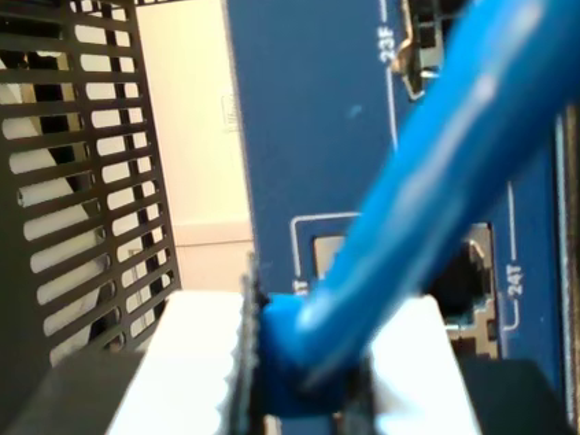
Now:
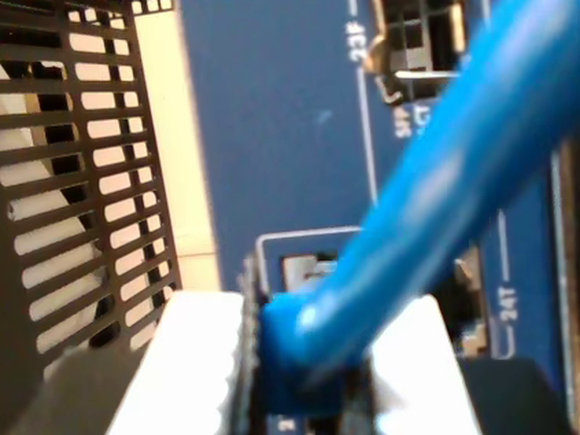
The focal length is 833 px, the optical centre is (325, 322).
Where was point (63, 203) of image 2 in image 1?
[68, 191]
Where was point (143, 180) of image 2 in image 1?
[142, 170]
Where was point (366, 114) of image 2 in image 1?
[393, 110]
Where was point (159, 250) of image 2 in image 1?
[158, 238]
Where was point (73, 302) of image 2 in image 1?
[77, 287]
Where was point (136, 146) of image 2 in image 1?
[136, 136]
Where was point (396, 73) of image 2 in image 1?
[421, 72]
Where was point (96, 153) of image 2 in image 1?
[99, 142]
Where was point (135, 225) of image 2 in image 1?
[134, 214]
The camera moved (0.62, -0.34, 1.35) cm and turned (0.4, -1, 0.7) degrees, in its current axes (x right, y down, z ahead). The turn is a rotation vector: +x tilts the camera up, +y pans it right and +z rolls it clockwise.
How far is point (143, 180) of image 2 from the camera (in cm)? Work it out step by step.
Match in image 1: (142, 170)
Lens distortion: small
With the camera's turn undone = (142, 170) rotated by (-0.4, 1, -0.7) degrees = (156, 179)
Shift in x = 156 - 143 = 13 px
Pixels from centre = 156 - 325 = -169 px
Depth = (focal length · move right - pixels from centre · move ahead) / shift = (833 · 0.62 - (-169) · 1.35) / 13 = (516.46 - (-228.15)) / 13 = 744.61 / 13 = 57.3 cm
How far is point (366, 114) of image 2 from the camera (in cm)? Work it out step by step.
Match in image 1: (393, 110)
Lens distortion: small
With the camera's turn undone = (393, 110) rotated by (-0.4, 1, -0.7) degrees = (405, 115)
Shift in x = 405 - 366 = 39 px
Pixels from centre = 405 - 325 = 80 px
Depth = (focal length · move right - pixels from centre · move ahead) / shift = (833 · 0.62 - 80 · 1.35) / 39 = (516.46 - 108) / 39 = 408.46 / 39 = 10.5 cm
